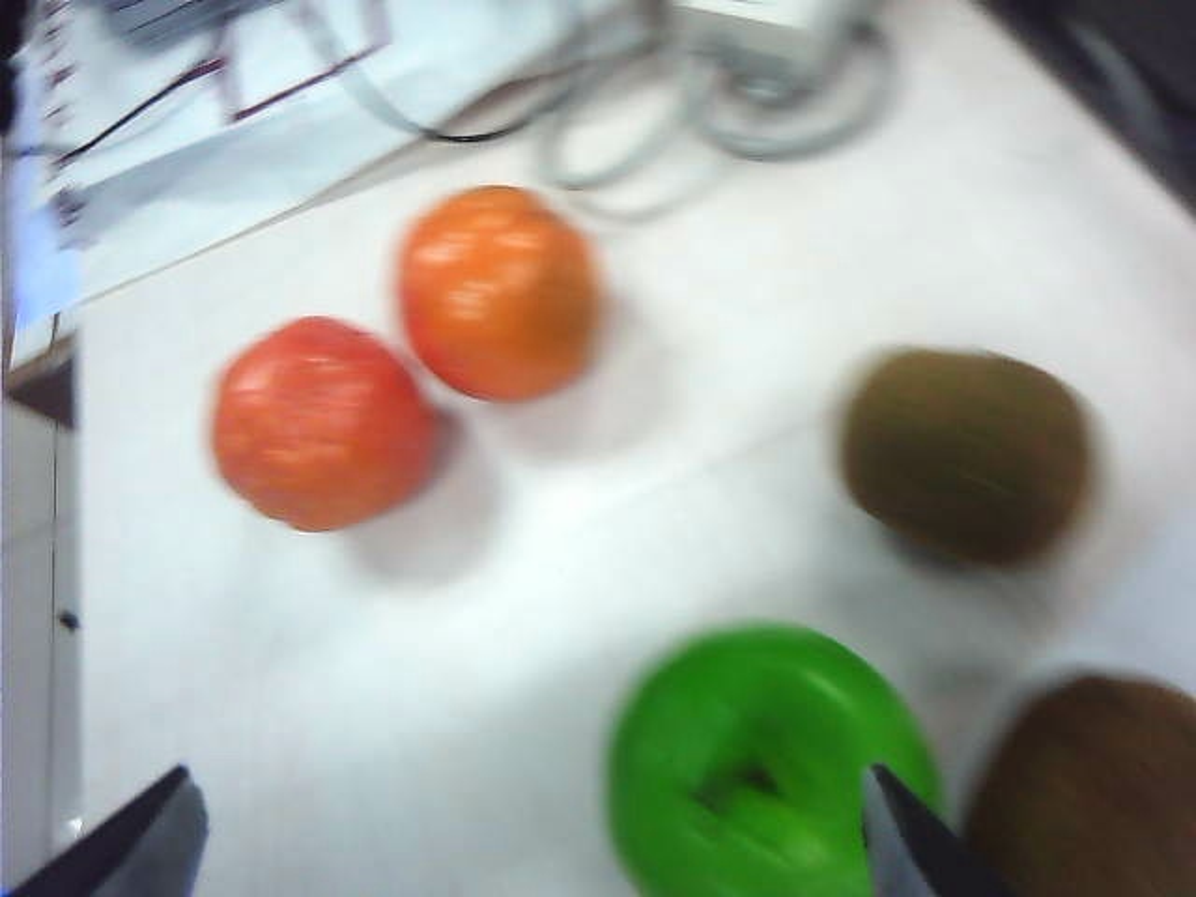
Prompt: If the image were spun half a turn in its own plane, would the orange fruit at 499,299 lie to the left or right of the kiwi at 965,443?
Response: right

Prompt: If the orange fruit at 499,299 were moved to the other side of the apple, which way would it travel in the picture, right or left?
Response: right

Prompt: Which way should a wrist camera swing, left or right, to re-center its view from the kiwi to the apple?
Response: left

